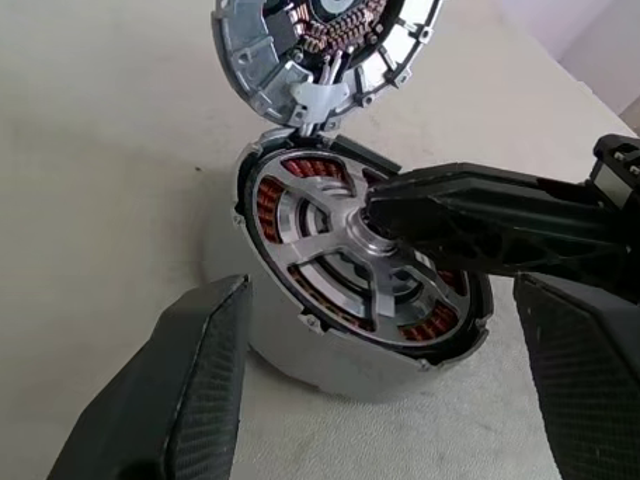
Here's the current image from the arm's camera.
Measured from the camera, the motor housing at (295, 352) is 15 centimetres away.
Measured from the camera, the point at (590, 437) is 8 centimetres away.
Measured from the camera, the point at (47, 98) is 18 centimetres away.
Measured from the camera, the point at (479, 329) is 17 centimetres away.
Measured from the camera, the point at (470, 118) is 36 centimetres away.
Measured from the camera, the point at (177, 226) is 18 centimetres away.
